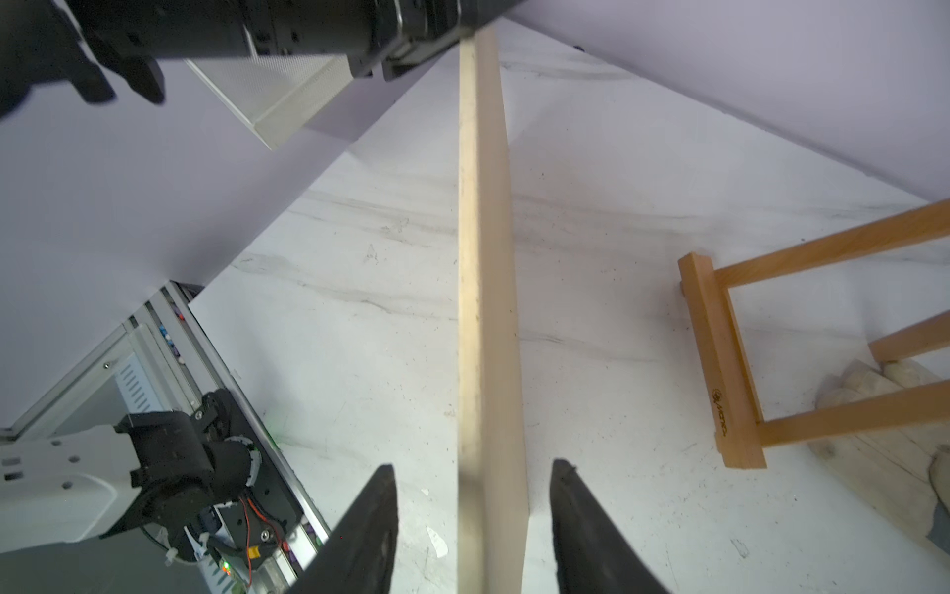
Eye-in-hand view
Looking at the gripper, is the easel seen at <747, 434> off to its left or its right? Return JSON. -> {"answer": "right"}
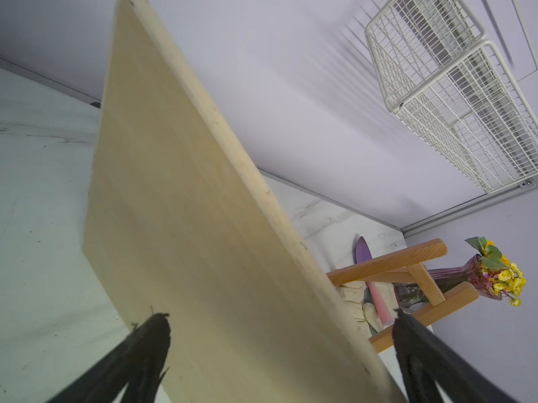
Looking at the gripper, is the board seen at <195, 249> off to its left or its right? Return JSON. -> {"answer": "left"}
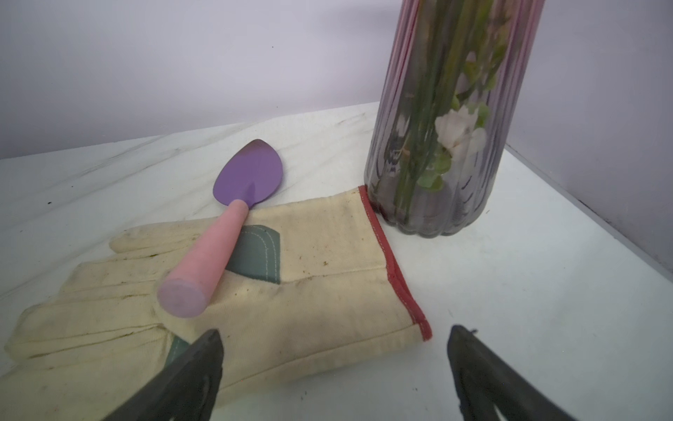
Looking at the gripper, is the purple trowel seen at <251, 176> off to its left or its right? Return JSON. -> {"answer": "left"}
